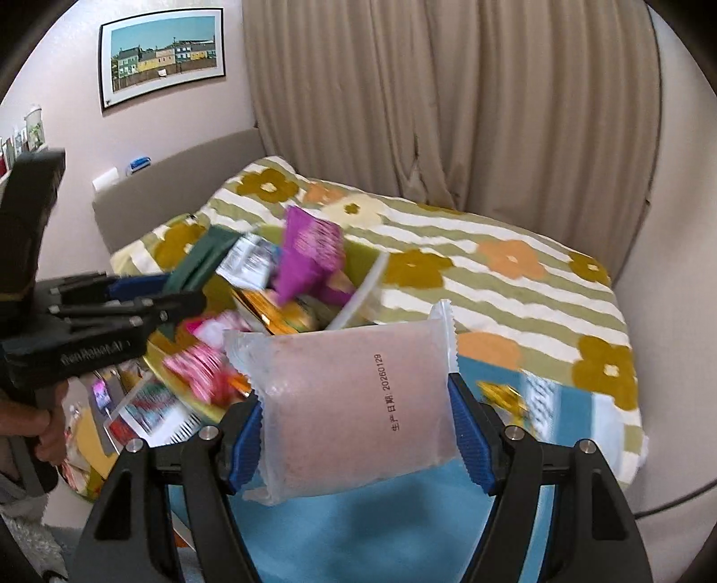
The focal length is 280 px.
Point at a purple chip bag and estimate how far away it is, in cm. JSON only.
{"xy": [312, 251], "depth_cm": 30.5}
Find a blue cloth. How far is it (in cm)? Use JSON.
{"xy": [416, 527], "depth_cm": 22.8}
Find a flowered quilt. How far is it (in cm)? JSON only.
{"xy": [533, 304], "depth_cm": 73.5}
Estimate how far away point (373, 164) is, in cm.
132.7
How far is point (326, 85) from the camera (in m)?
1.103
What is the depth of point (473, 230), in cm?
102.3
